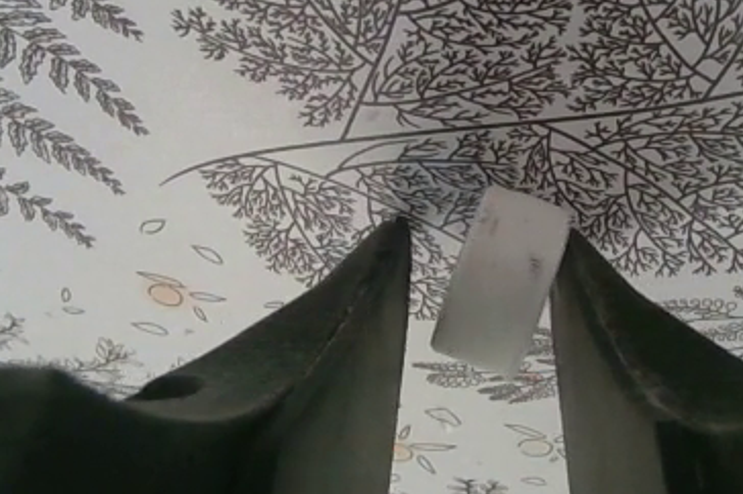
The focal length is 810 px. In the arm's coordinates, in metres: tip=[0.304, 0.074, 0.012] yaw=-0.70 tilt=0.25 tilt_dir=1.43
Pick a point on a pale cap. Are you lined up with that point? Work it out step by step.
Pale cap: pixel (503, 274)
Where the gripper would land: (476, 240)
Gap right in the image ≈ 0.006 m
Gap up in the image ≈ 0.008 m (measured in the arm's xy plane; from this camera angle, the point appears below the landing spot)
Image right, in the arm's axes = (cos(yaw), sin(yaw)) = (cos(-0.70), sin(-0.70)) = (0.765, -0.644)
Image up, in the arm's axes = (-sin(yaw), cos(yaw)) = (0.644, 0.765)
Move = gap right × image right + gap up × image up = 0.006 × (0.765, -0.644) + 0.008 × (0.644, 0.765) = (0.010, 0.002) m
Goal = tip + move = (0.304, 0.074) + (0.010, 0.002) = (0.314, 0.076) m
Length of the move = √(0.010² + 0.002²) = 0.010 m
Lined up (within 0.02 m)? 0.010 < 0.02, so yes
